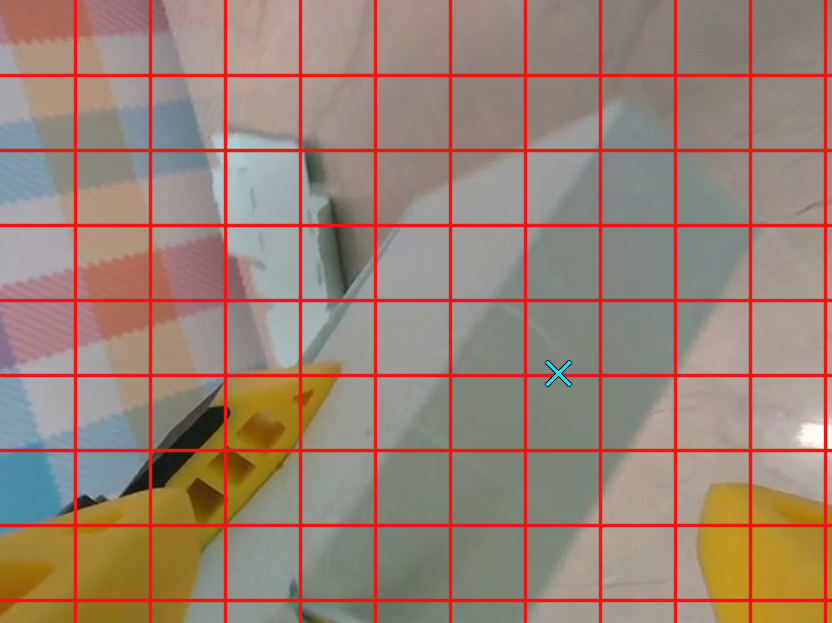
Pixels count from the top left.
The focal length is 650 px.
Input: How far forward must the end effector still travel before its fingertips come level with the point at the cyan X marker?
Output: 26 mm.
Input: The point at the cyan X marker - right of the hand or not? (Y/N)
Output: Y.
